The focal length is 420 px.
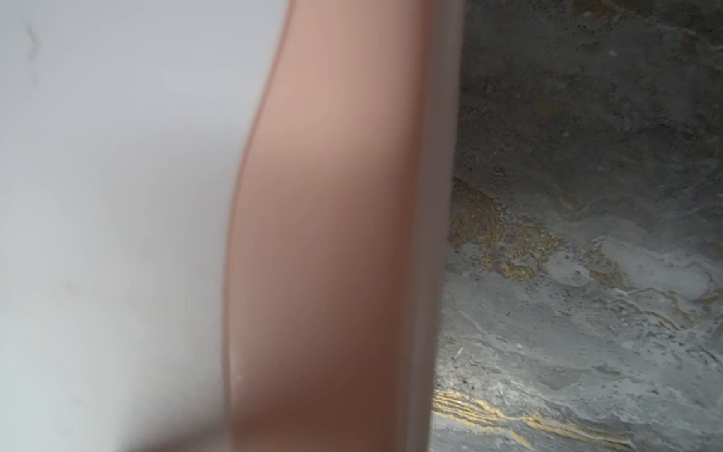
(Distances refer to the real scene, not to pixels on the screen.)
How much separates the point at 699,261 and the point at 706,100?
0.187ft

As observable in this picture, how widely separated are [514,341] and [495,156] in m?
0.080

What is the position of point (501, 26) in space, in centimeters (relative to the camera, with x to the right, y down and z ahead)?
(5.6, -7.7, 20.1)

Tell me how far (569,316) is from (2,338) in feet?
0.695

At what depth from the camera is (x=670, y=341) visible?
0.202 meters

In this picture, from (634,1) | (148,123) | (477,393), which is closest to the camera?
(148,123)

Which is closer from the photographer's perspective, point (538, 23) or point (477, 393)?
point (538, 23)

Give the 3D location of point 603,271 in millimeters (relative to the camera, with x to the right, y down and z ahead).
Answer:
(100, 19, 203)

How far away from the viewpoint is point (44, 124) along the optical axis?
62 millimetres

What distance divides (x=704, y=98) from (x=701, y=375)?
102 millimetres

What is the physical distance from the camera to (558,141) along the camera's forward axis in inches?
7.93

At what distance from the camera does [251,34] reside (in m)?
0.053

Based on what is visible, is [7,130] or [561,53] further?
[561,53]

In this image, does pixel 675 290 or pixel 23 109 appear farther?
pixel 675 290

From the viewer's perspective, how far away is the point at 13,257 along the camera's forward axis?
0.071m

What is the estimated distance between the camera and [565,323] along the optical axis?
208 millimetres

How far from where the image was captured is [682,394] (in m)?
0.202

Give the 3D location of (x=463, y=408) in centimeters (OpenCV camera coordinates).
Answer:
(4.9, 8.6, 22.1)

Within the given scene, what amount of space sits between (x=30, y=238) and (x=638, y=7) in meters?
0.219

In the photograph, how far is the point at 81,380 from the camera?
0.245ft

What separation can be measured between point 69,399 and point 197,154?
6.1 cm

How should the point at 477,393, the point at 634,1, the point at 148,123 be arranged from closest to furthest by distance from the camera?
the point at 148,123 < the point at 634,1 < the point at 477,393

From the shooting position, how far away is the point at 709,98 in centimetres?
19.1
